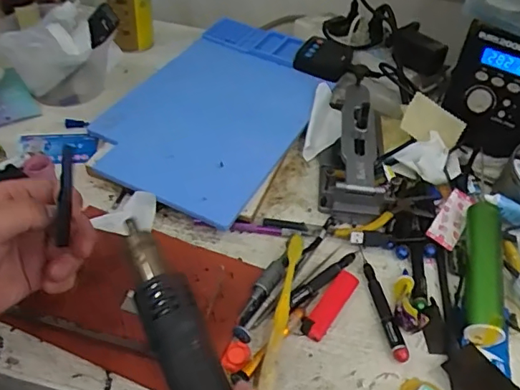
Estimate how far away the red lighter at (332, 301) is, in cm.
49.4
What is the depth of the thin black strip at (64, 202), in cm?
39.1
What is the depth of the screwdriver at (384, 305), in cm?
49.6
